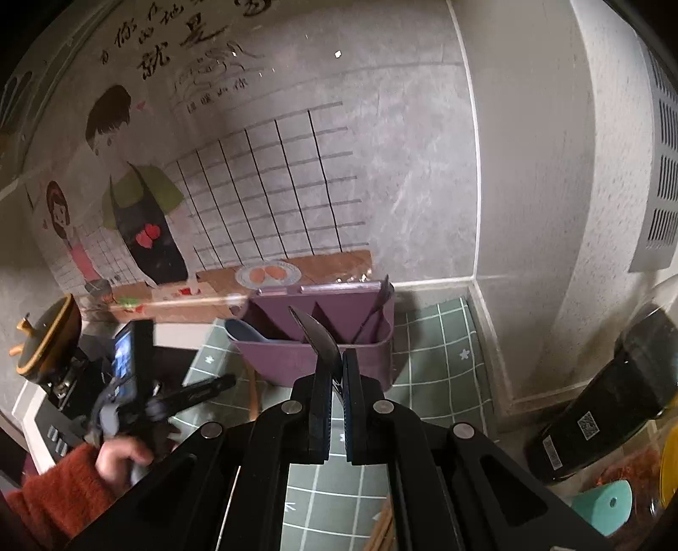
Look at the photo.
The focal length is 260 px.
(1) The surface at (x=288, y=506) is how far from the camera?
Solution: 20.5 centimeters.
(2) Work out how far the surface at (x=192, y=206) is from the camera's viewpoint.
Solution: 33.7 centimeters.
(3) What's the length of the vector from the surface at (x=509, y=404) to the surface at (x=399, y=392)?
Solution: 13.7 centimeters.
